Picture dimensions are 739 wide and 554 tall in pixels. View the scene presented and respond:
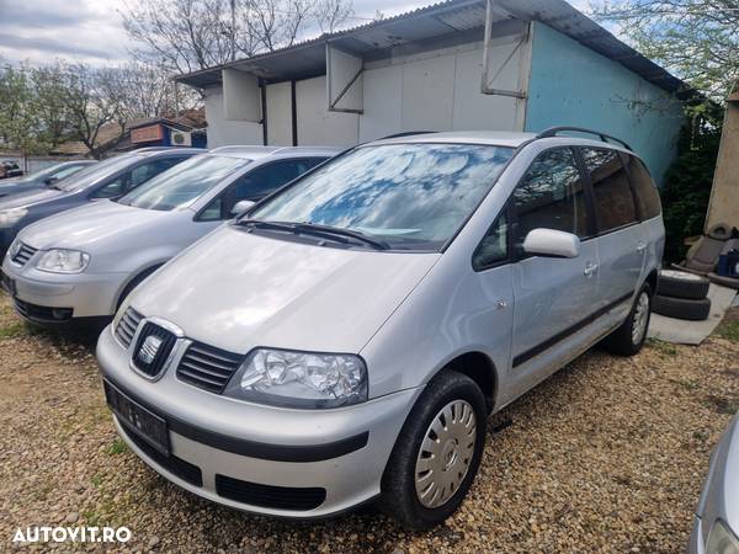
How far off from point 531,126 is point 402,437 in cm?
583

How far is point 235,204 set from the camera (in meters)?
3.86

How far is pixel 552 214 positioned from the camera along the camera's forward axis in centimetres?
268

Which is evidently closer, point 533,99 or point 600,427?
point 600,427

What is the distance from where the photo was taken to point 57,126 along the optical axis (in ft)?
101

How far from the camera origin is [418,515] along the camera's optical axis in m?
1.96

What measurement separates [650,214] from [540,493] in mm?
2661

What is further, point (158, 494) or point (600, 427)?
point (600, 427)

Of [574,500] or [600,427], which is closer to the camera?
[574,500]

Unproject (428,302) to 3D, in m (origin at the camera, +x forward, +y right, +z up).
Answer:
(1.89, 0.23, -0.10)

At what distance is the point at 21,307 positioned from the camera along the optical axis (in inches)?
148

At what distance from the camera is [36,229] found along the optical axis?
4004 millimetres

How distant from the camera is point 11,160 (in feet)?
96.0

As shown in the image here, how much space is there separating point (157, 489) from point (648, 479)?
2.44 meters

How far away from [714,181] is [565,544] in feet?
27.4

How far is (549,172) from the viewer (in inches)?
108

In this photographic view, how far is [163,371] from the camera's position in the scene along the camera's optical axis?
1.88 meters

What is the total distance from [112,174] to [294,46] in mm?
3938

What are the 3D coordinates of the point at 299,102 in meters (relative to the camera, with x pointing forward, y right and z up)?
(10.49, -1.50, 3.75)

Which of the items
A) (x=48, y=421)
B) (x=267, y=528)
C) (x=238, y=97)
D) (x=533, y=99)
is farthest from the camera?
(x=238, y=97)

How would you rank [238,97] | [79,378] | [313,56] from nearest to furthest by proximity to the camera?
[79,378] < [313,56] < [238,97]

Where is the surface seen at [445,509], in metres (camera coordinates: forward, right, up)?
(2.10, 0.33, -1.00)

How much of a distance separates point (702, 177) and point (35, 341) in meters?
12.2
